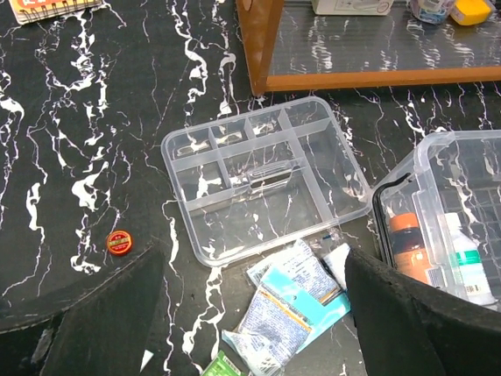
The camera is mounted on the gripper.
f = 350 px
**If x were measured rightward from the left edge, which of the brown bottle at (407, 243) and the image centre would have the higher x, the centre or the object?**
the object

**Answer false or true: in the wrist camera view, the gripper is to the right of the brown bottle at (407, 243).**
false

